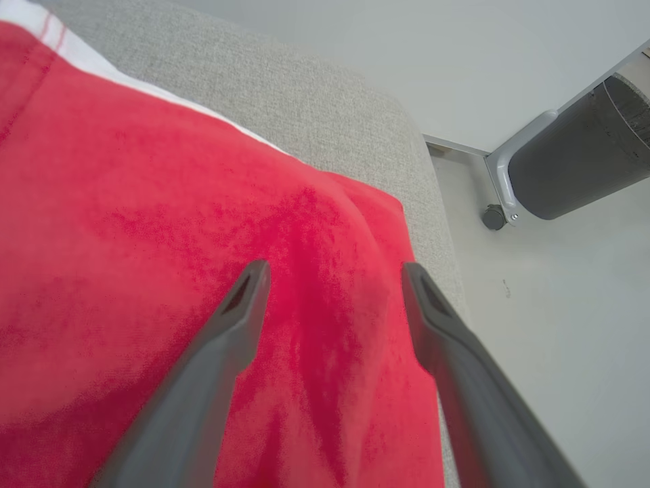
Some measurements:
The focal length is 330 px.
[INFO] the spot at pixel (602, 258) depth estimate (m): 0.946
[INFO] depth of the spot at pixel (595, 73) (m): 0.709
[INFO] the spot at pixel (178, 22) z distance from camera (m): 0.220
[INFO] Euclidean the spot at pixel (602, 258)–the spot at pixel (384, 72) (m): 0.836
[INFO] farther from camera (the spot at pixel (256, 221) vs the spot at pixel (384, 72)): spot at pixel (384, 72)
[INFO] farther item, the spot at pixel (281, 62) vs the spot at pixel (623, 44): spot at pixel (623, 44)
